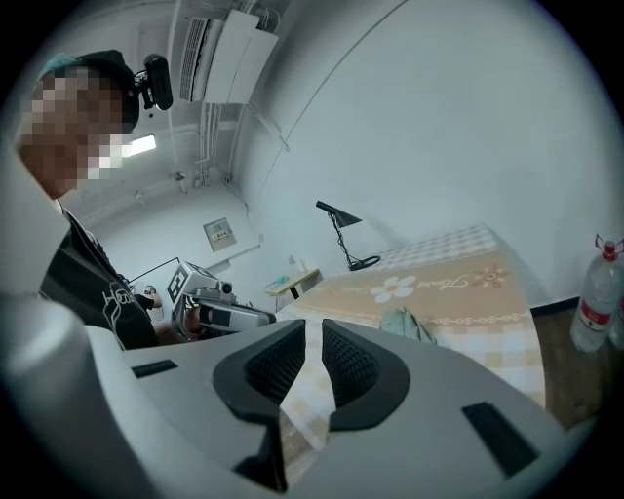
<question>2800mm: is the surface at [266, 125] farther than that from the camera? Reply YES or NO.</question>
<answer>NO</answer>
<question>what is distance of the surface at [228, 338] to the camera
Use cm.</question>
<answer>6.9</answer>
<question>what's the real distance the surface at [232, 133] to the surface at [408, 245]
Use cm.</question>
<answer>265.3</answer>
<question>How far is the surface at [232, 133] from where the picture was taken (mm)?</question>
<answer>1729</answer>
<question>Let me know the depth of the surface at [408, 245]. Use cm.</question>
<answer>86.3</answer>
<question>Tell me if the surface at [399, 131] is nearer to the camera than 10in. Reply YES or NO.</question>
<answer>NO</answer>
